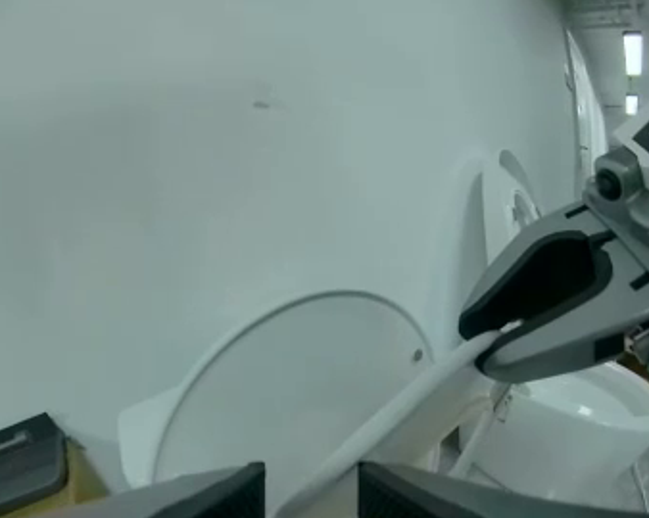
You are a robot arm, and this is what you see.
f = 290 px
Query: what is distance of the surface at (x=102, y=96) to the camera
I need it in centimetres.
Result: 29.4 centimetres
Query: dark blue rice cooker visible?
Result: Nope
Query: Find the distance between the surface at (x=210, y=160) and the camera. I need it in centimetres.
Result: 38.8 centimetres
